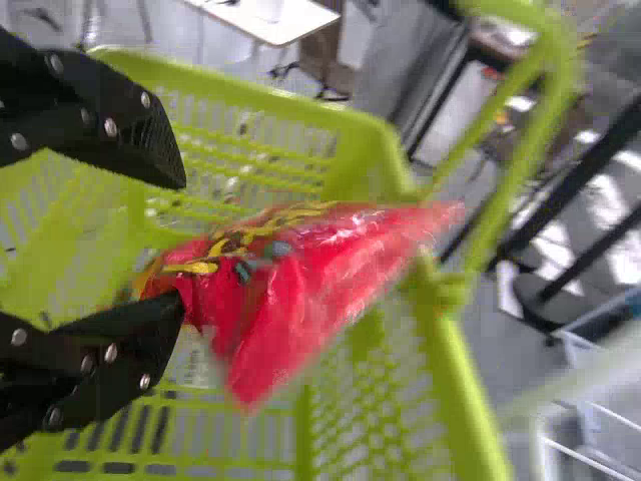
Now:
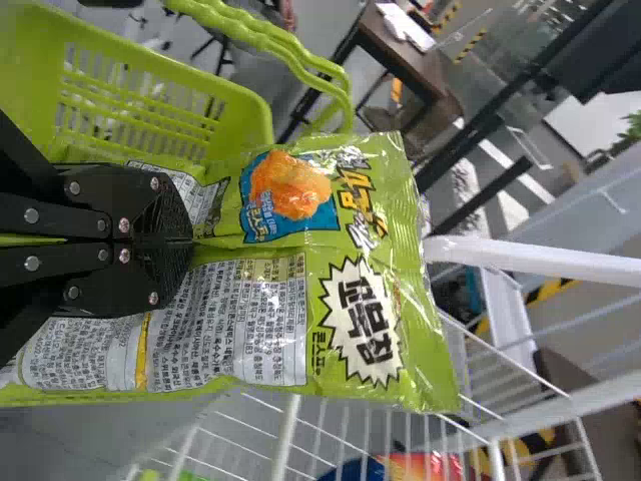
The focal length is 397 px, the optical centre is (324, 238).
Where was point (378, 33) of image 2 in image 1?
[490, 45]
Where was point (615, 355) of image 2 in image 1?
out of view
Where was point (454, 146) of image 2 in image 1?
[594, 156]
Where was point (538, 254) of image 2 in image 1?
out of view
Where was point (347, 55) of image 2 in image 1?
[458, 76]
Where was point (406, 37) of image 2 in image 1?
[523, 44]
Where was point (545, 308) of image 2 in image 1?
out of view
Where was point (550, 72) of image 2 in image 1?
out of view
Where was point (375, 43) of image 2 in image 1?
[491, 56]
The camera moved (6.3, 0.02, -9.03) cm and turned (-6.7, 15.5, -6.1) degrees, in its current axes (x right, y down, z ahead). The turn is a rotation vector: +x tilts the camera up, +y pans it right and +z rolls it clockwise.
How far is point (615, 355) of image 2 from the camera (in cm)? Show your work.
Match in image 1: out of view, so can't triangulate
Depth by eye: about 133.8 cm
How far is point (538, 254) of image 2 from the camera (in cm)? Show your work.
Match in image 1: out of view, so can't triangulate
Depth by eye: about 27.4 cm
